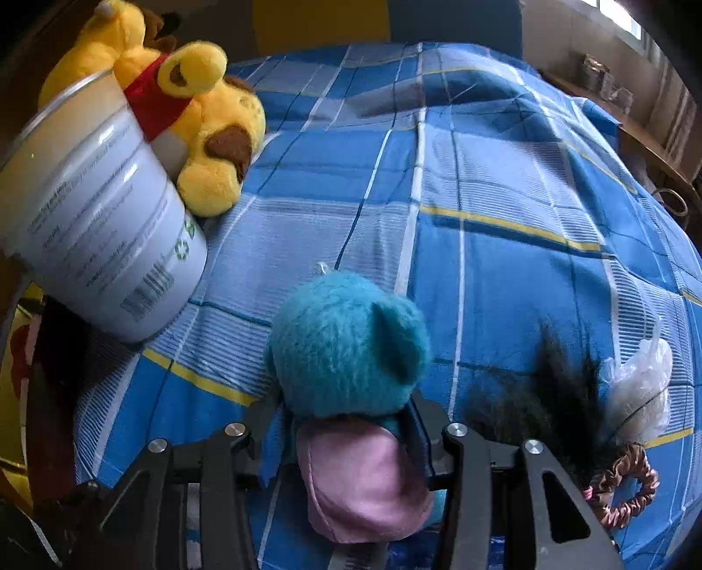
<question>The spot at pixel <472, 254> closer than the bed seen at <504, 184>? (Y/N)</question>
<answer>Y</answer>
<question>need distance the spot at pixel <198, 447> to the teal plush toy seen at <346, 346></question>
<answer>about 59 mm</answer>
<question>Camera-to-spot at pixel <309, 100> range?</question>
<answer>about 355 mm</answer>
<question>Compute the depth of the teal plush toy seen at <346, 346> in camera coordinates.</question>
<answer>about 82 mm</answer>
<question>What depth does the camera see the spot at pixel <350, 238> at?</question>
<answer>about 178 mm</answer>
